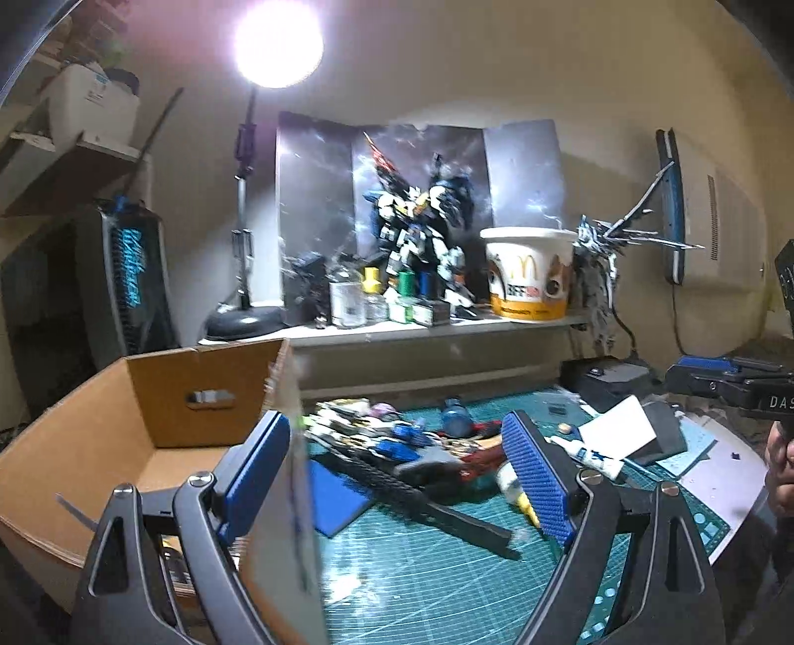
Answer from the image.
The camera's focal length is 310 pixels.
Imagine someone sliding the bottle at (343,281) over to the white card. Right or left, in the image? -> right
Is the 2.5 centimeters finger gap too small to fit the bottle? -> yes
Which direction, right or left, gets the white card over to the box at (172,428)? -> left
